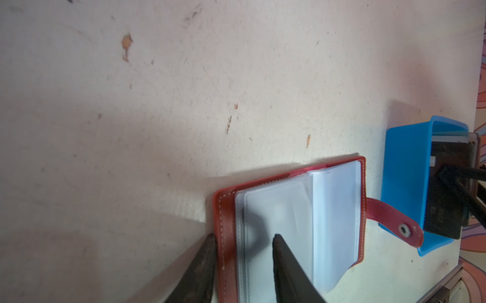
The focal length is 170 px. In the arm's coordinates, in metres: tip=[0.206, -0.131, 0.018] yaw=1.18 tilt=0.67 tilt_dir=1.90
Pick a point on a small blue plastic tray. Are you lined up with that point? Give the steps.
Small blue plastic tray: at (409, 139)
Spot straight below the gripper: (241, 245)
Gap right in the picture ≈ 0.188 m
Gap up in the picture ≈ 0.056 m
Picture right, in the arm's axes = (cos(yaw), sin(yaw)) = (cos(1.18), sin(1.18)) = (0.381, 0.925)
Picture up, in the arm's axes = (-sin(yaw), cos(yaw)) = (-0.925, 0.381)
Move = gap right * picture right + gap up * picture up = 0.188 * (0.381, 0.925) + 0.056 * (-0.925, 0.381) = (0.020, 0.195) m
New position = tip + move = (0.206, -0.131) + (0.020, 0.195) = (0.226, 0.064) m
Distance to move = sqrt(0.020^2 + 0.195^2) = 0.196 m
Lined up (within 0.02 m)? 0.196 >= 0.02, so no
